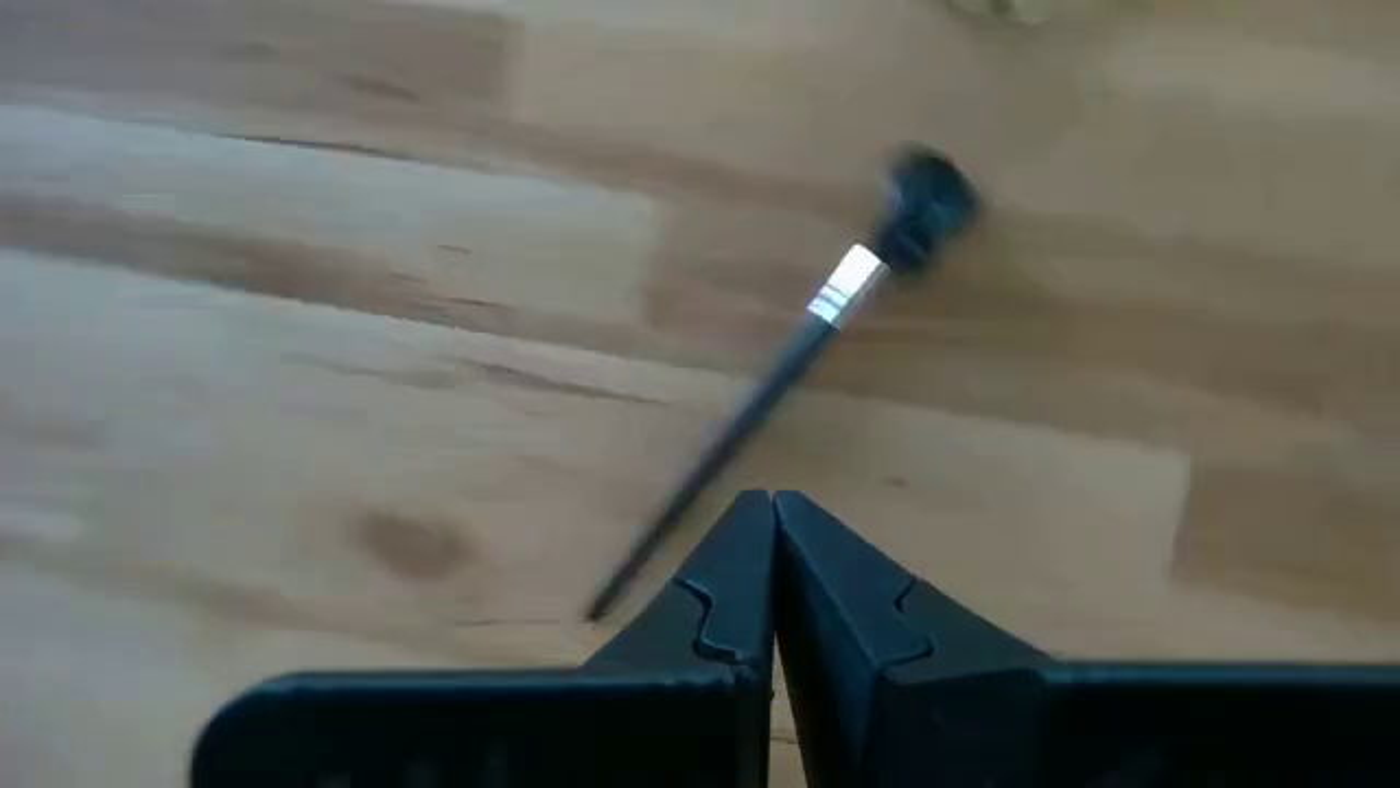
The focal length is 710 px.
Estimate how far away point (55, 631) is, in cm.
22.9
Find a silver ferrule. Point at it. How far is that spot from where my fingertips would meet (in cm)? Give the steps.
Where the fingertips would meet: at (781, 518), depth ≈ 10.9 cm
Silver ferrule: at (862, 270), depth ≈ 18.7 cm
Ahead = object depth − fingertip depth = 18.7 − 10.9 = 7.8 cm
Right of the fingertips ≈ 2.9 cm
Down from the fingertips ≈ -5.2 cm
Distance = √(ahead² + right² + down²) = √(7.8² + 2.9² + (-5.2)²) = 9.8 cm
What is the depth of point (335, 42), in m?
0.208
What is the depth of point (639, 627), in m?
0.065
